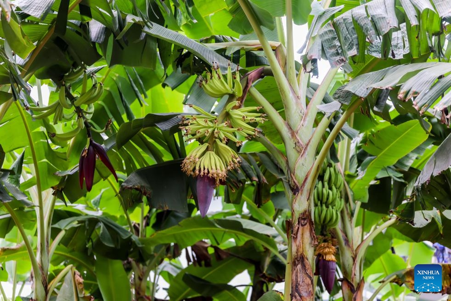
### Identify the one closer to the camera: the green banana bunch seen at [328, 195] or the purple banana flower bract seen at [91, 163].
the purple banana flower bract

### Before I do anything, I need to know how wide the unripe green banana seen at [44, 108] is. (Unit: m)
0.03 m

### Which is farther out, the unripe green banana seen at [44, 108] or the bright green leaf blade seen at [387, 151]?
the bright green leaf blade

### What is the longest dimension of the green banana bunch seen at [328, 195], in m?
0.42 m

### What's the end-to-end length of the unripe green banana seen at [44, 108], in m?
0.15 m

